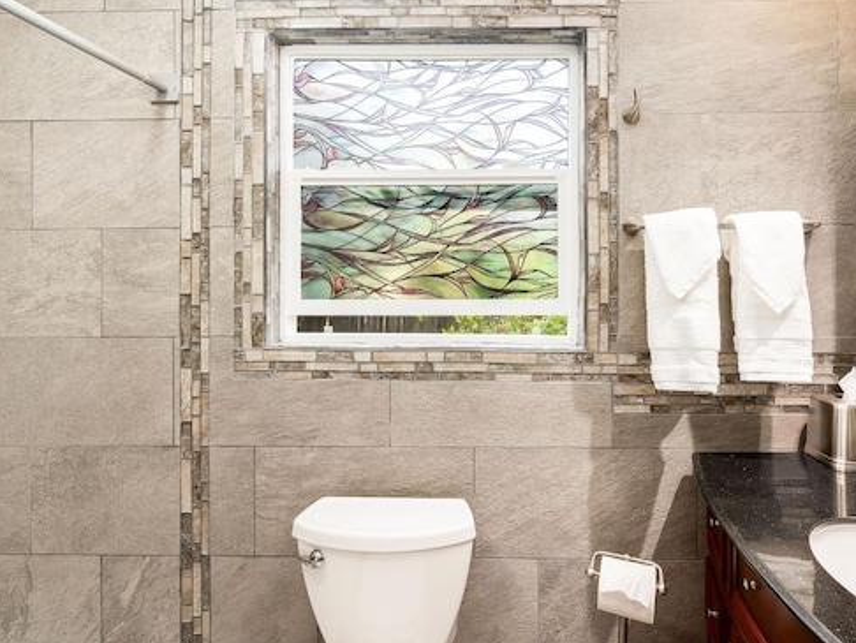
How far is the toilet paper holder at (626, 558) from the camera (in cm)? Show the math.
Edges: (588, 565), (665, 581)
Real size ≈ 18.4 cm
Size in the image = √((665 - 588)² + (581 - 565)²) = 79 px
Focal length ≈ 630 px
Depth = focal length · real size / size in the image = 630 · 18.4 / 79 = 146.7 cm
